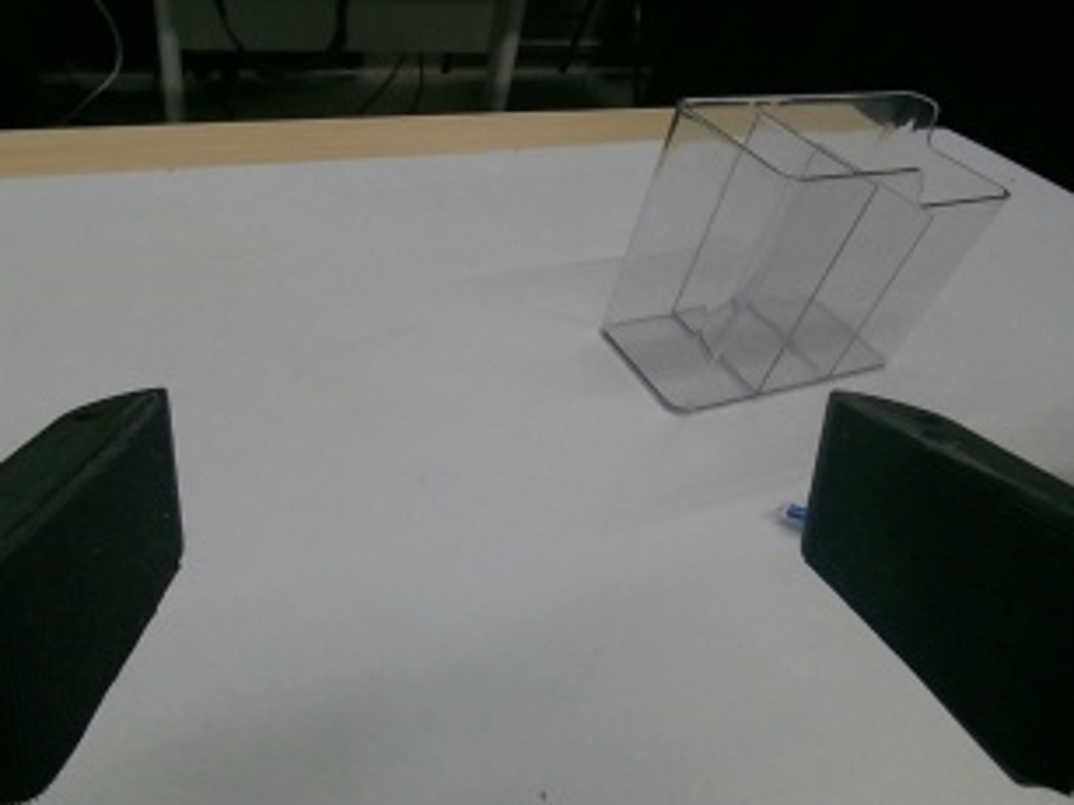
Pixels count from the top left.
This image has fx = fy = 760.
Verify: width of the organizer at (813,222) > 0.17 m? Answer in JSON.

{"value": false}

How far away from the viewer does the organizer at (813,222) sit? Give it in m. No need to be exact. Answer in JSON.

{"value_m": 0.25}

